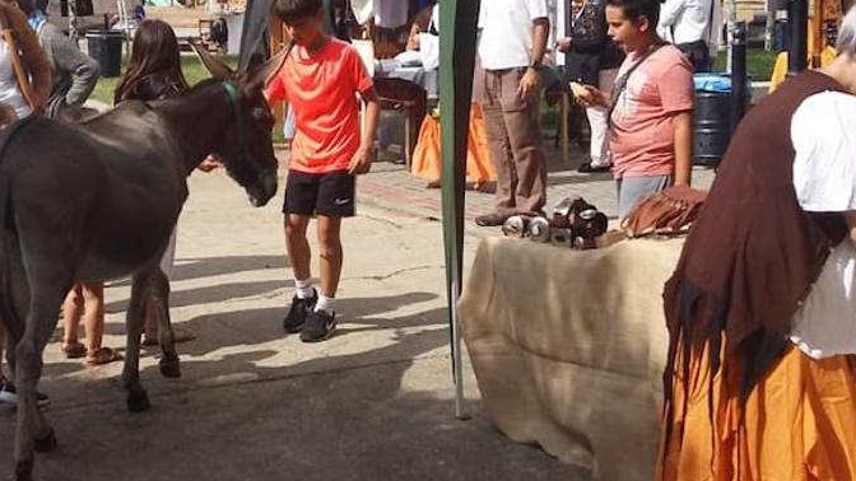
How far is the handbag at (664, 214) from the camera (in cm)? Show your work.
Endpoints: (622, 228), (706, 192)
True size ≈ 32.0 cm
Apparent size = √((706 − 622)² + (228 − 192)²) = 91 px
Focal length ≈ 1520 px
Distance = focal length × true size / apparent size = 1520 × 32.0 / 91 = 534.5 cm
